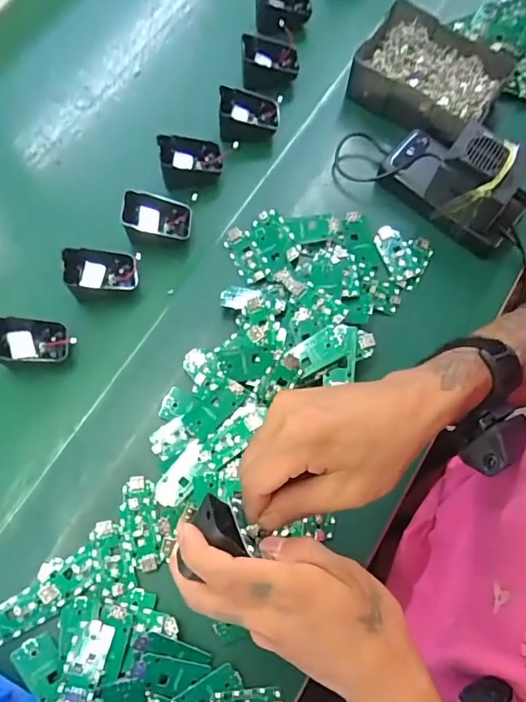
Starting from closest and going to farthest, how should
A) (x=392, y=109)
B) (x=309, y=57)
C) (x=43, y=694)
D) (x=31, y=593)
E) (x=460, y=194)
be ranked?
1. (x=43, y=694)
2. (x=31, y=593)
3. (x=460, y=194)
4. (x=392, y=109)
5. (x=309, y=57)

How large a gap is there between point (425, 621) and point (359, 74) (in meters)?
0.583

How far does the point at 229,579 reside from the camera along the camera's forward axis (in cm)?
23.2

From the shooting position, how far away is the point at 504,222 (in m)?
0.568

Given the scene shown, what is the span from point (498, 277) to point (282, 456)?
0.420m

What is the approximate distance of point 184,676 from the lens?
363 mm

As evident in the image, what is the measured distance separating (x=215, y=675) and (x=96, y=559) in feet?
0.470

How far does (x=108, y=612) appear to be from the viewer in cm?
38.0

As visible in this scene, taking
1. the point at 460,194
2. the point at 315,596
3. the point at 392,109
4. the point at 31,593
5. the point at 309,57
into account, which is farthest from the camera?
the point at 309,57

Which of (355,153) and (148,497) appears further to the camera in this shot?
(355,153)

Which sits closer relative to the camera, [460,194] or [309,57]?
[460,194]

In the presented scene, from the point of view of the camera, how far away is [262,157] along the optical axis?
635 mm

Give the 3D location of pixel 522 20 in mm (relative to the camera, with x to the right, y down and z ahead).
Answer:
(328, -402, 715)

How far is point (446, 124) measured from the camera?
0.614 metres

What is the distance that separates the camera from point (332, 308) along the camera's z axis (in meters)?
0.492

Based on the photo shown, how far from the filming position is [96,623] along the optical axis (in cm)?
37.4

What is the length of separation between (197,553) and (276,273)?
1.137 ft

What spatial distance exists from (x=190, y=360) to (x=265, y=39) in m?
0.411

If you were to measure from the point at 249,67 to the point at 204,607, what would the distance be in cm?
59.4

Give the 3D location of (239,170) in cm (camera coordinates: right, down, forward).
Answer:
(-2.8, -19.6, 62.0)

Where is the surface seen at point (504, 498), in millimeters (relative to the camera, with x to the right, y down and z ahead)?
(181, 112, 349)

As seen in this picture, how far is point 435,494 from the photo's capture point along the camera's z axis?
48.0 centimetres

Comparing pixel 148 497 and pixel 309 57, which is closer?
pixel 148 497
